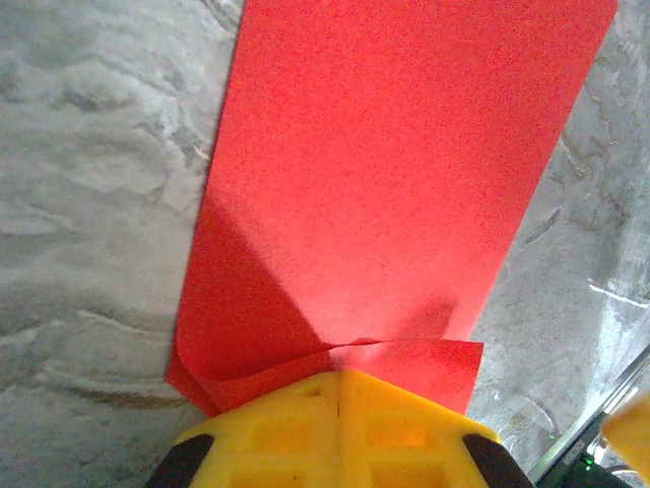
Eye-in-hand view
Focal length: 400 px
- From the camera's viewpoint, is the spot at pixel [166, 361] closer in than the spot at pixel [498, 46]? Reply YES or NO.
- YES
- Compute the depth of the spot at pixel [294, 262] in camera coordinates. Round it.
- around 7 centimeters
- I'd like the distance from the camera to the spot at pixel [601, 52]. Round it.
- around 12 centimeters
- From where this photo was taken, how far away is the spot at pixel [601, 455]? Round it.
- around 38 centimeters
- what is distance of the spot at pixel [403, 59] to the camera
Round it.
- around 7 centimeters
- How far off is the spot at pixel [412, 219] from whoever took this picture? Round it.
- around 9 centimeters
- What's the 3D distance the spot at pixel [412, 219] to the spot at pixel [403, 59]? Round it.
- around 3 centimeters
- I'm wondering how far the spot at pixel [166, 361] is from the spot at pixel [601, 455]. Round it.
- around 47 centimeters
